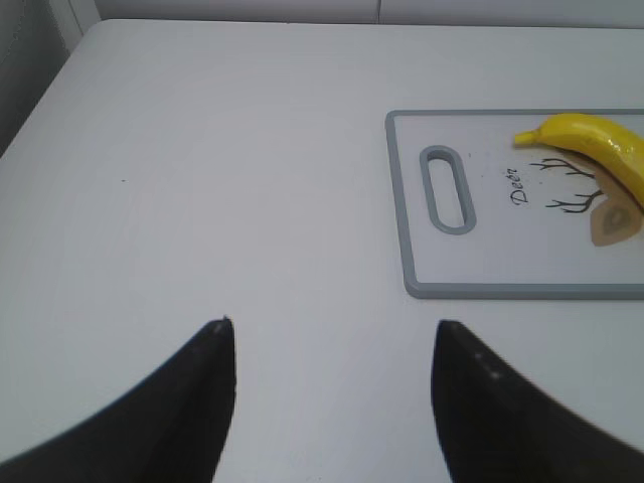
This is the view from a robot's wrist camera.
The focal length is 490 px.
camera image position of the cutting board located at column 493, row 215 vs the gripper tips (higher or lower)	Higher
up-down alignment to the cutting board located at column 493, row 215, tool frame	Down 7.0 centimeters
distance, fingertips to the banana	43.3 centimeters
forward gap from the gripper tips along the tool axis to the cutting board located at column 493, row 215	30.9 centimeters
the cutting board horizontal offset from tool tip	Right 14.4 centimeters
